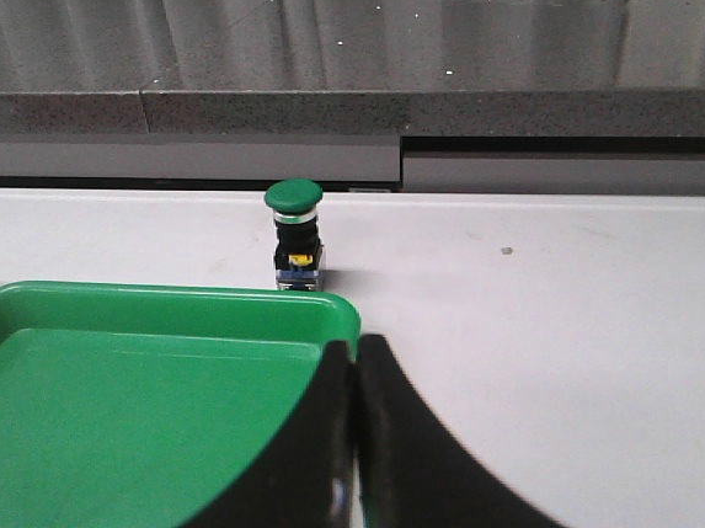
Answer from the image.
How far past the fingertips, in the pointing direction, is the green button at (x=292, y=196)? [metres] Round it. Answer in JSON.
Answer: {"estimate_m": 0.27}
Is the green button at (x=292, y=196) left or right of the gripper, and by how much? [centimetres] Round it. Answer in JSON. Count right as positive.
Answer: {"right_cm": -4}
